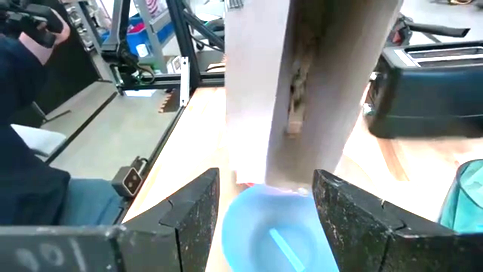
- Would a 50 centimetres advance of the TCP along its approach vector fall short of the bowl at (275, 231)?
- No.
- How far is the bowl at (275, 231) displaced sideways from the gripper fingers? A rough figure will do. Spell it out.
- Right four centimetres.
